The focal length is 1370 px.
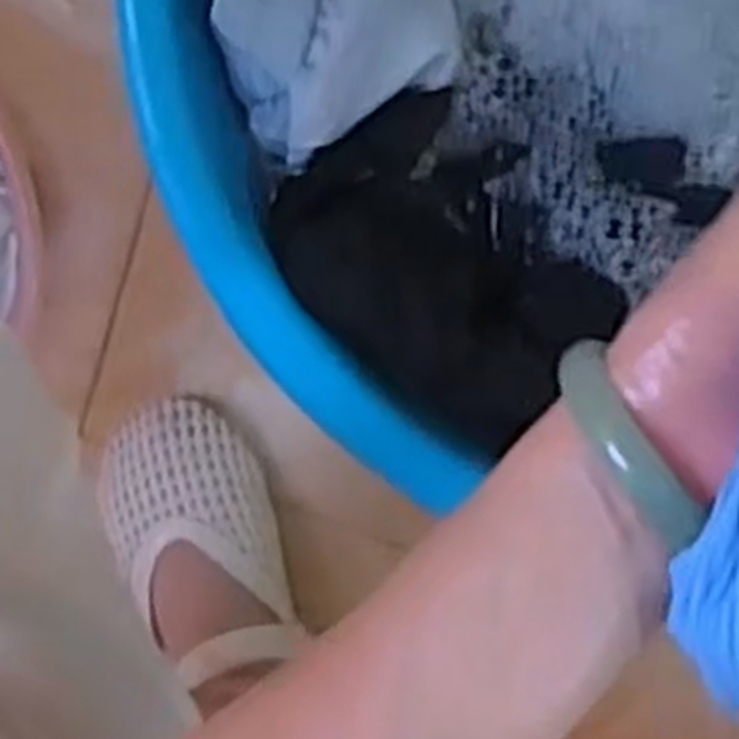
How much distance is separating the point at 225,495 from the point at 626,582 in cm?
39.8

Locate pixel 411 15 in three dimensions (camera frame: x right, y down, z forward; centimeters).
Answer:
(1.6, -13.8, 53.0)

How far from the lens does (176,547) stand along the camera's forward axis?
2.330 ft

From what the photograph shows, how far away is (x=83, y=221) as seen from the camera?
73.4cm

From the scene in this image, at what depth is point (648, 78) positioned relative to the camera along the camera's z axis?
56.5 cm

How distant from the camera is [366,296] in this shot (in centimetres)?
57.4

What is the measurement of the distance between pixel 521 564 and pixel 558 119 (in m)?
0.278

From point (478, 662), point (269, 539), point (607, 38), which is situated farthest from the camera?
point (269, 539)

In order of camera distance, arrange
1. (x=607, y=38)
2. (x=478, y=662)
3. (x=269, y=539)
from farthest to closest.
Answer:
(x=269, y=539)
(x=607, y=38)
(x=478, y=662)

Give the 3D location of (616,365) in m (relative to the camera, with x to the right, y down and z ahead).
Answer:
(0.061, -0.001, 0.344)

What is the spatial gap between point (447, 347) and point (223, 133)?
0.130 m

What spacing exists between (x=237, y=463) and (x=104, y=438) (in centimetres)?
8.5

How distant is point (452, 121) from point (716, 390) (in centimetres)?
26.5

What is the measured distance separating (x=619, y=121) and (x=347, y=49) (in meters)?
0.121

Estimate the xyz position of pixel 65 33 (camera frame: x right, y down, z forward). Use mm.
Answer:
(-163, -180, 716)

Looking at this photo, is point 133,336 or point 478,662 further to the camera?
point 133,336

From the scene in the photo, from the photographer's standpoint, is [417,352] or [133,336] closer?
[417,352]

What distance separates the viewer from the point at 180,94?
1.804ft

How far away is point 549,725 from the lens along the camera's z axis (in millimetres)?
340

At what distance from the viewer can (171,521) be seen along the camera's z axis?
71.4 centimetres

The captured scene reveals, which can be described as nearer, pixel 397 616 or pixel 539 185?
pixel 397 616

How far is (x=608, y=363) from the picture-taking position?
34.5cm

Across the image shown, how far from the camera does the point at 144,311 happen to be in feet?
2.440
